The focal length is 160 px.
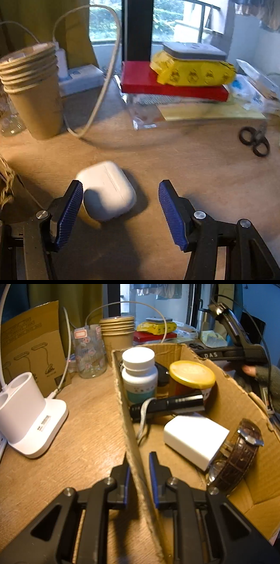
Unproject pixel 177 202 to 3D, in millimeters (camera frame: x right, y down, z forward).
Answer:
(23, 37, 91)

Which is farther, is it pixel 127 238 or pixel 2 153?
pixel 2 153

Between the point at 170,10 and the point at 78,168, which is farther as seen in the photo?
the point at 170,10

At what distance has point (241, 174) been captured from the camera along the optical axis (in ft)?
0.545

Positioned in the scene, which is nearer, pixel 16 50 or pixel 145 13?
pixel 16 50

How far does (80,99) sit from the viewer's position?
0.853ft

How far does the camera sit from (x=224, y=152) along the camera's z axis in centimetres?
19.0

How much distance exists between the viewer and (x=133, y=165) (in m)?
0.171

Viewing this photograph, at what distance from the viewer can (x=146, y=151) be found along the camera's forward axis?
7.30 inches

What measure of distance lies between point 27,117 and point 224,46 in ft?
7.121

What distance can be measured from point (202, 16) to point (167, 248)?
7.395ft

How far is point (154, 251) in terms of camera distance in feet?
0.359

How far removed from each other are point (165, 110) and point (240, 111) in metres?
0.137

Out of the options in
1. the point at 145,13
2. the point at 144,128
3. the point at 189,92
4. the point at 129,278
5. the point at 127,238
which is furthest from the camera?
the point at 145,13

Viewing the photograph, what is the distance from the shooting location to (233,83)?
271 mm

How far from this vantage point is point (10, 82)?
118 mm

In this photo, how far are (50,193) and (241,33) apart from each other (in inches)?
92.36

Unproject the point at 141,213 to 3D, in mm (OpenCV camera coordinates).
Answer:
(3, 64, 134)

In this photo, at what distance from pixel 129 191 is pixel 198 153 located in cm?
10.3

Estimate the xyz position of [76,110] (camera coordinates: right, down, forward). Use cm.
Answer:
(-9.7, -4.6, 23.8)

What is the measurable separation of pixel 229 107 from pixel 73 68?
307mm

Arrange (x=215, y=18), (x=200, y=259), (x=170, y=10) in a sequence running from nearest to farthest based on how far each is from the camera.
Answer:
(x=200, y=259), (x=215, y=18), (x=170, y=10)

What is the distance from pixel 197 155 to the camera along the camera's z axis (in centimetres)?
18.4
